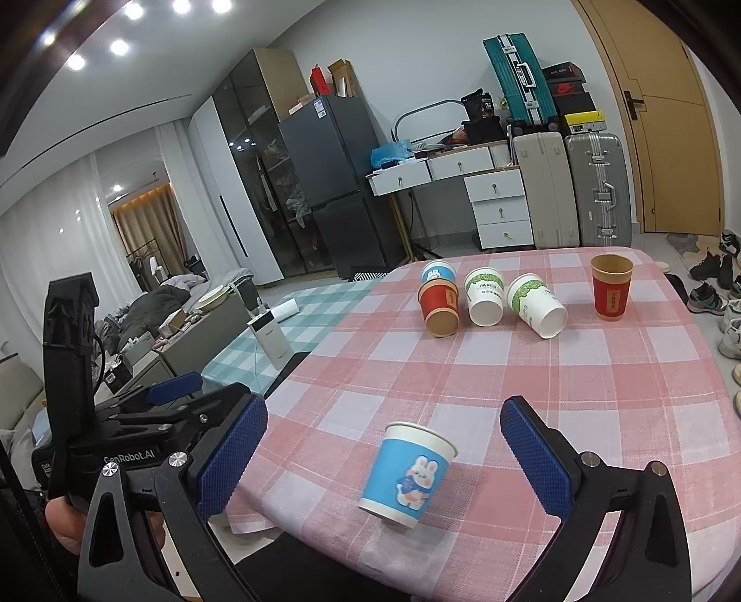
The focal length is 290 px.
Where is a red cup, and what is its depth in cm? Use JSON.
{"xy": [611, 277], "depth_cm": 29.8}
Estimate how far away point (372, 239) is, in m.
2.068
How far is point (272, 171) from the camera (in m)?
2.219
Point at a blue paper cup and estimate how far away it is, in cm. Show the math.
Location: (438, 268)
Endpoints: (422, 271), (454, 271)
Size in the image = 454 - 422 = 32 px
Actual size ≈ 6.5 cm
Distance from the camera = focal length * actual size / size in the image = 290 * 6.5 / 32 = 58.9 cm
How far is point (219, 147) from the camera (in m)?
2.220
